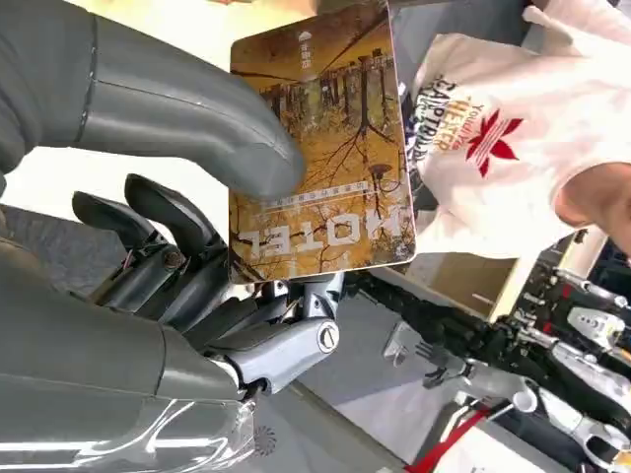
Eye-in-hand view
Measured from the camera, the closer of the point at (606, 335) and the point at (467, 286) is the point at (467, 286).
The depth of the point at (521, 365) is 1.74 metres.
Between the point at (623, 148) and the point at (616, 338), the one that comes first in depth is the point at (623, 148).
The camera sees the point at (497, 276) at a depth of 2.37 metres.
From the viewpoint of this photo, the point at (450, 333) is 1.92 metres away.
In the real scene, the point at (616, 338) and the point at (450, 333) are separated by 2.52 metres, point to point.
